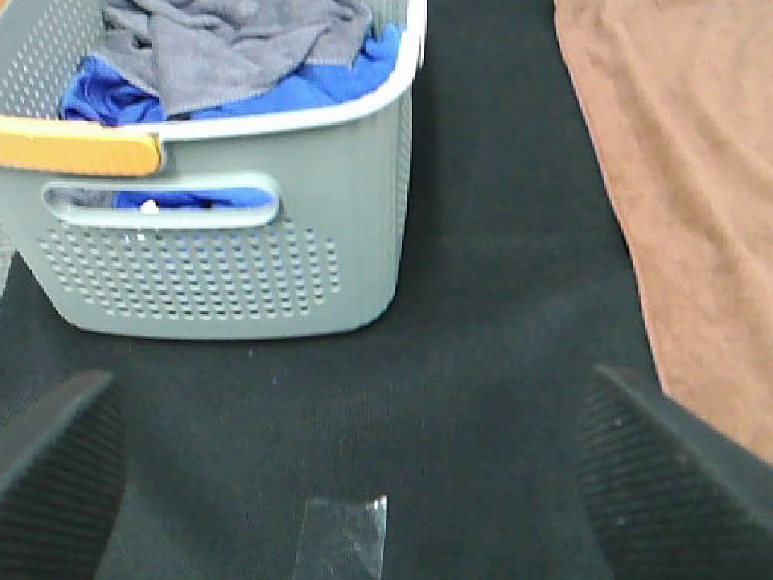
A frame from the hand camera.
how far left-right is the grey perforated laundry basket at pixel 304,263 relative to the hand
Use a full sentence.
Measured sideways from the fingers, the position of the grey perforated laundry basket at pixel 304,263 is 0.02m left.

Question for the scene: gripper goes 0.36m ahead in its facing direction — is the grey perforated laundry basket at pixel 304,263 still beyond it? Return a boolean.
false

